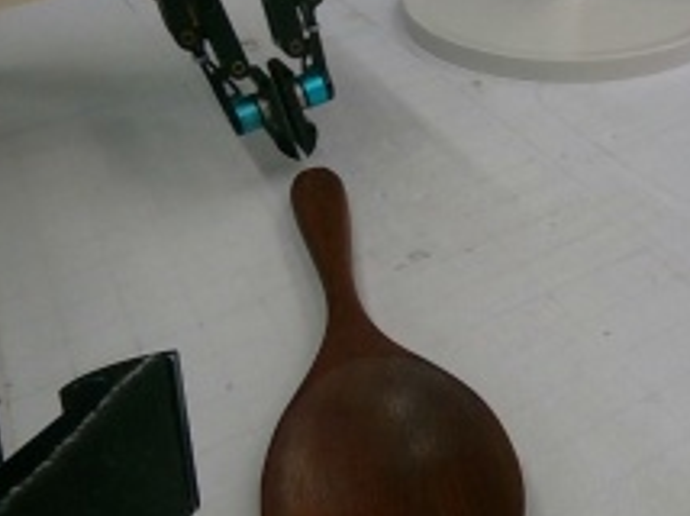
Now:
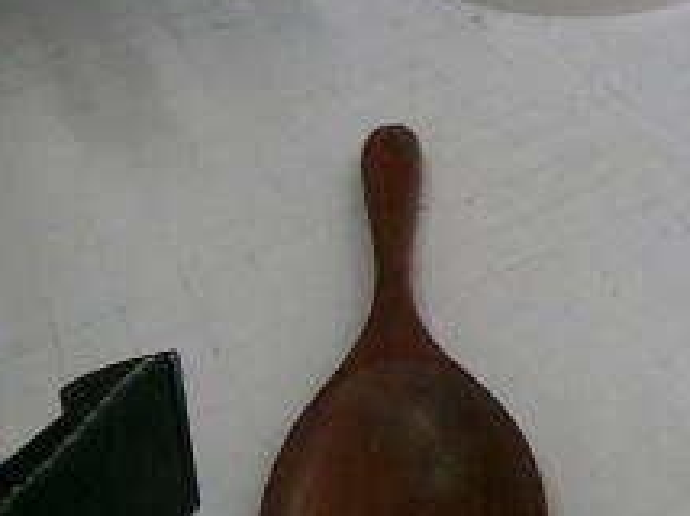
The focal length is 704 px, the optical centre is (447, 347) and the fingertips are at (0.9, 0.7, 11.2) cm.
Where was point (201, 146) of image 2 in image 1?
[216, 198]
